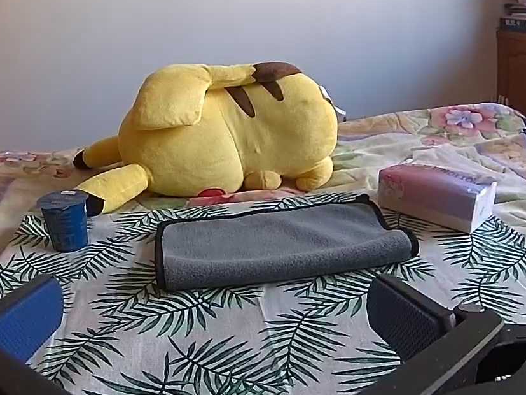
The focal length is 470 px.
Measure how far the grey towel at pixel (x=264, y=246) and the pink tissue pack at pixel (x=444, y=197) are from each other. Answer in centimeters. Roughly is fine. 24
Is the grey towel or is the yellow plush toy the farther one from the camera? yellow plush toy
How far is the blue cup at pixel (x=63, y=209) away from the yellow plush toy at pixel (x=201, y=128), in centimeters? Roughly is fine. 28
What is the real-world size of the blue cup at its longest, in centimeters? Roughly is fine. 8
